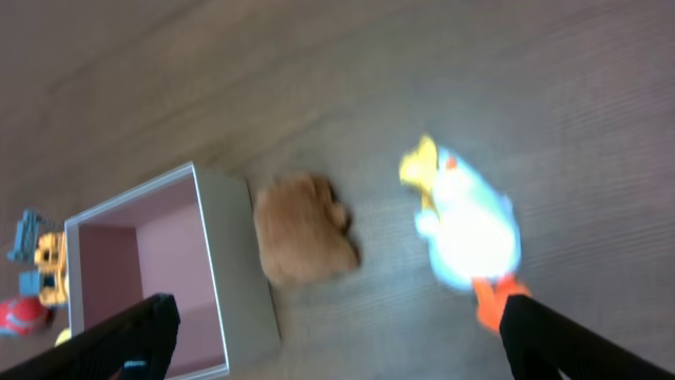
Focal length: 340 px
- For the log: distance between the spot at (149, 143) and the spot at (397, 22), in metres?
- 0.378 metres
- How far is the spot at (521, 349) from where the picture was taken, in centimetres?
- 8.4 centimetres
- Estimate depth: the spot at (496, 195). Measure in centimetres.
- 31.1 centimetres
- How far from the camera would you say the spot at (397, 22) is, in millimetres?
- 388 millimetres
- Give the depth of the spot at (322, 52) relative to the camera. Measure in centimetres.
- 41.7 centimetres
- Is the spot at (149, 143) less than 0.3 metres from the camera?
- Nope
